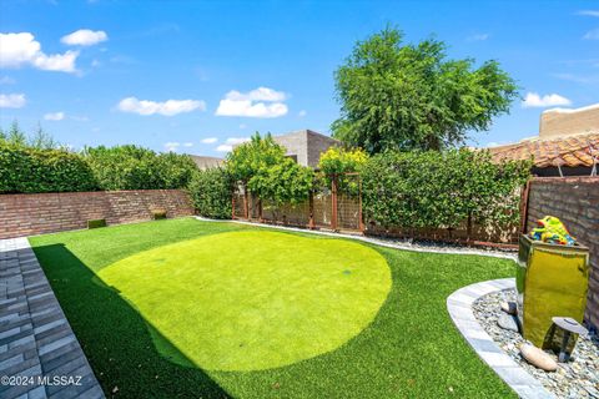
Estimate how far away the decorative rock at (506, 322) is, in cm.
330.3
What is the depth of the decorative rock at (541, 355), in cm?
254.9
